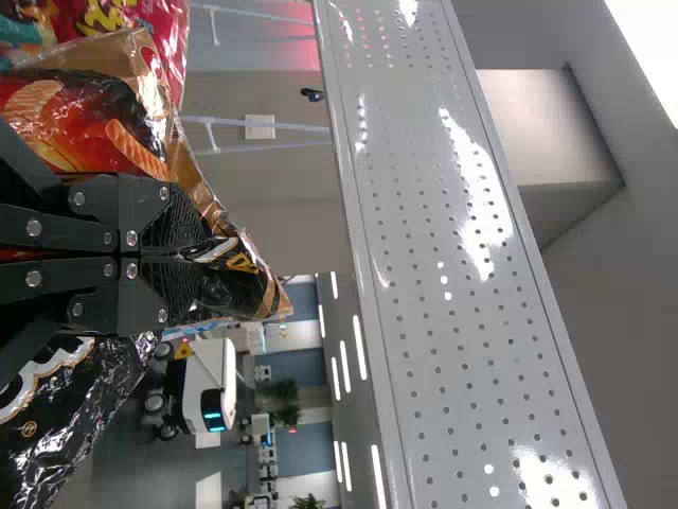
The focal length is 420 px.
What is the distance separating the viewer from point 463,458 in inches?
12.81

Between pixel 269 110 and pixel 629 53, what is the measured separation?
144.9 centimetres

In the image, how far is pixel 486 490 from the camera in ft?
1.046

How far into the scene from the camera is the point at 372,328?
360 millimetres

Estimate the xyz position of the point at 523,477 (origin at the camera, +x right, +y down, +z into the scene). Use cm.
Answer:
(14.2, 17.9, 32.7)

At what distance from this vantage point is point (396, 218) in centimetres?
40.7

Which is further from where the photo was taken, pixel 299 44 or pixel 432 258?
pixel 299 44

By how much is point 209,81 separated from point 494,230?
1.752 m

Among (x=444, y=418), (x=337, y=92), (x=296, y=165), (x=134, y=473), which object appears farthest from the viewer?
(x=134, y=473)

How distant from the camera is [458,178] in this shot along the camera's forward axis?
1.438 ft

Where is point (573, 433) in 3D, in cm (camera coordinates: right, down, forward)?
(19.2, 15.2, 34.6)

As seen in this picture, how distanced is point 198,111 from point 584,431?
5.827 feet

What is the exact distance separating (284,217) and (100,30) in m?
1.327

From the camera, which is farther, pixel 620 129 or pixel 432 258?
pixel 620 129

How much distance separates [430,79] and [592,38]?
1.769 metres

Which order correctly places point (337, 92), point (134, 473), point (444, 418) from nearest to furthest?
point (444, 418) → point (337, 92) → point (134, 473)

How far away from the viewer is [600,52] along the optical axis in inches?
69.00

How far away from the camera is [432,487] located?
314 mm

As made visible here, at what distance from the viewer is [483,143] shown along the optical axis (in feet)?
1.519

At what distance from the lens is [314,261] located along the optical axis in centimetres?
212.7

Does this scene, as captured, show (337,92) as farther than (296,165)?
No

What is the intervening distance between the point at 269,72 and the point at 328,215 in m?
0.729

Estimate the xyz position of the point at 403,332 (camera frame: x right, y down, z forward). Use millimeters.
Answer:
(51, 70, 361)
